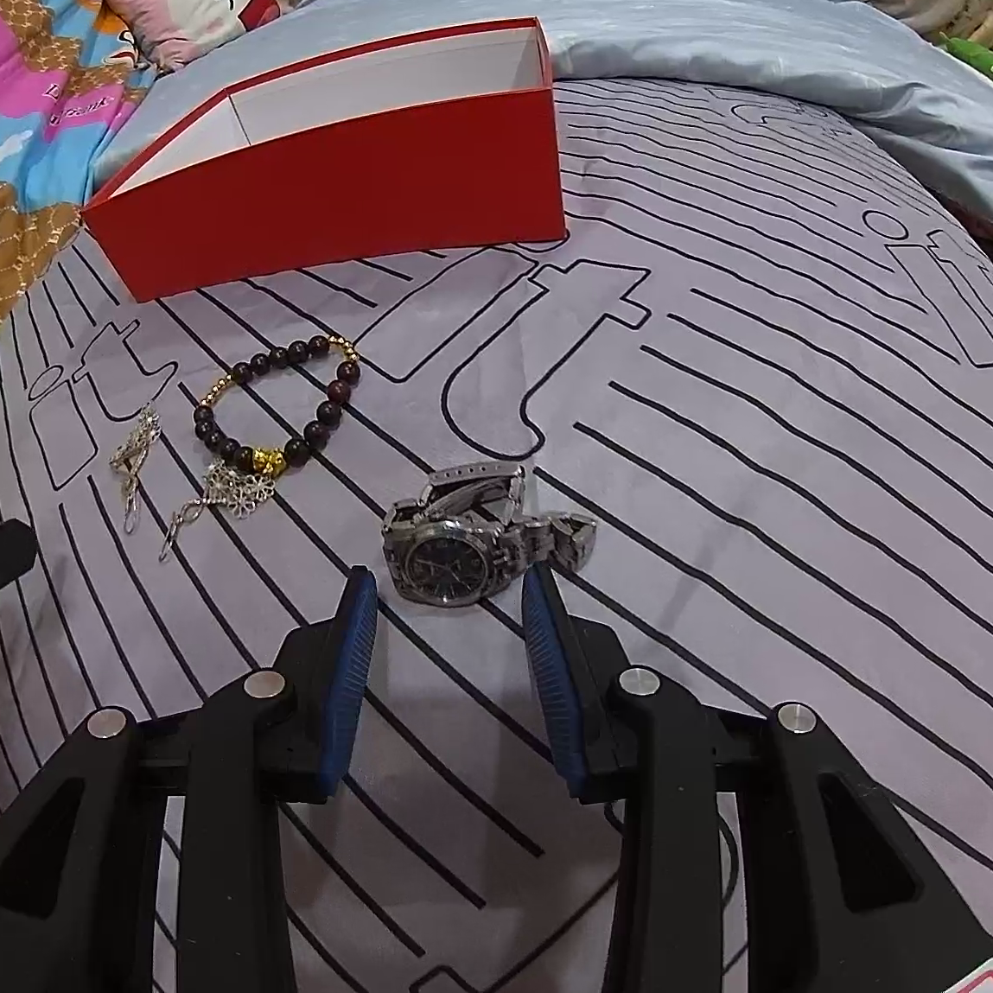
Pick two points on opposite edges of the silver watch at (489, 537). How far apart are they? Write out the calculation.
Real size ~ 3.4 cm
Endpoints: (466, 464), (505, 588)
Apparent size = sqrt((505 - 466)**2 + (588 - 464)**2) = 130 px
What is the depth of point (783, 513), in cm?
12.1
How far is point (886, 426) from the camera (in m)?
0.125
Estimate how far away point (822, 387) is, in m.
0.139
